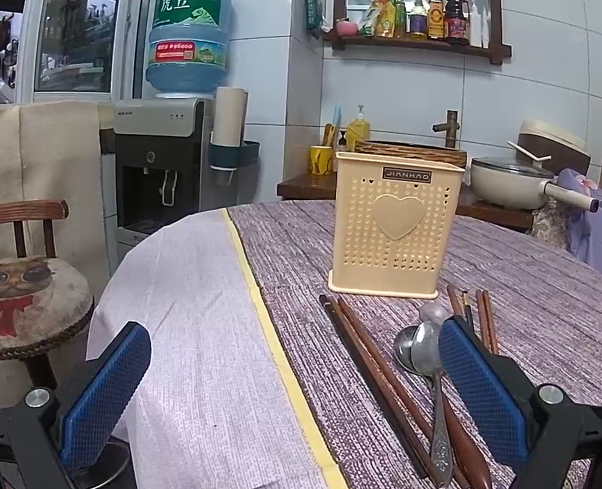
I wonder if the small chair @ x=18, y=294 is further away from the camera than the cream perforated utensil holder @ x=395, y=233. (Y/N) Y
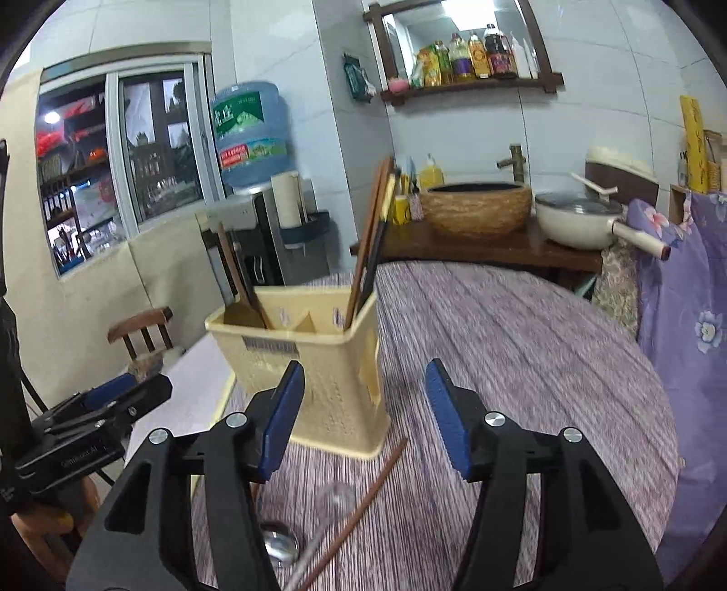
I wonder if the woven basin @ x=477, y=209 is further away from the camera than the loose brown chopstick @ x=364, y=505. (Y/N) Y
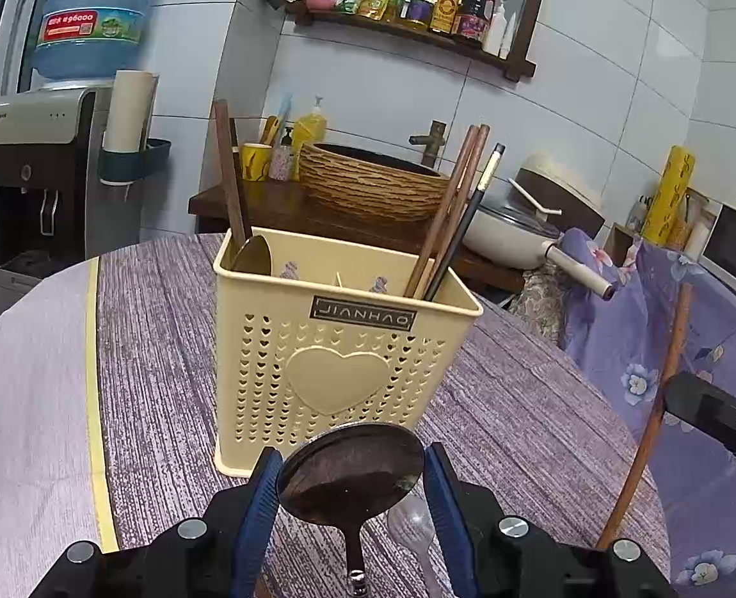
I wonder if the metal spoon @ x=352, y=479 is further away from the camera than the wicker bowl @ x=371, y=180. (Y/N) N
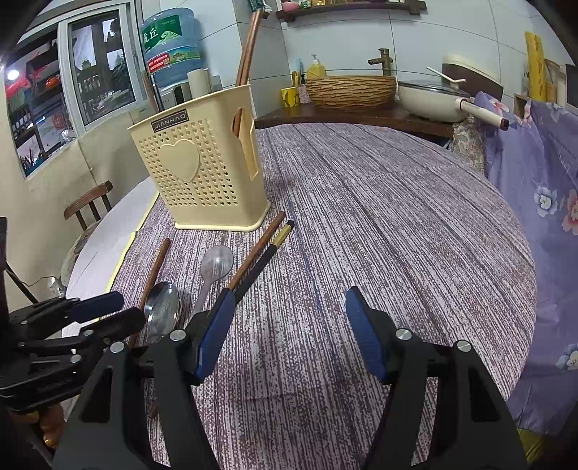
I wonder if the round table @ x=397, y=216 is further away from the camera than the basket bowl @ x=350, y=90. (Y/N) N
